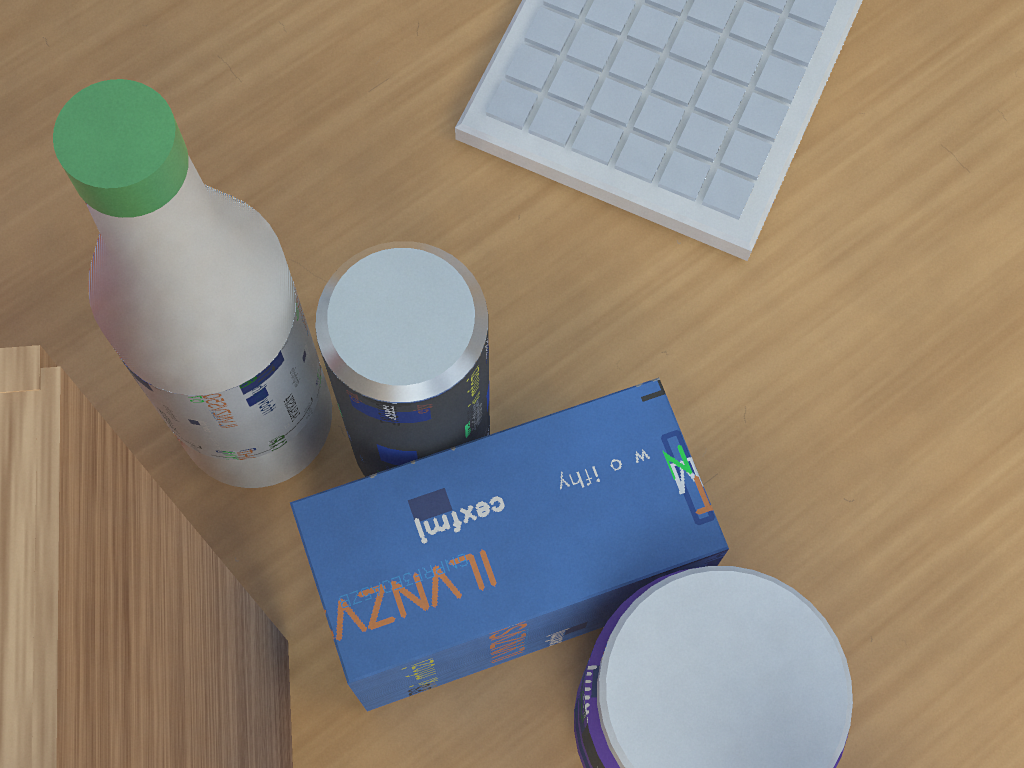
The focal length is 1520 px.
The Euclidean distance from the can at (406,352) to the bottle at (193,292) measures 7 centimeters.
The distance between the lens and the box at (505,542) is 50 centimeters.
In camera coordinates, point (523,68) has a depth of 62 centimeters.
Measured from the camera, the closer of the can at (406,352) and point (195,574) is point (195,574).
Comparing point (590,625) and the bottle at (193,292), the more distant object is point (590,625).
The estimated distance from the box at (505,542) to point (195,574) is 14 centimeters.
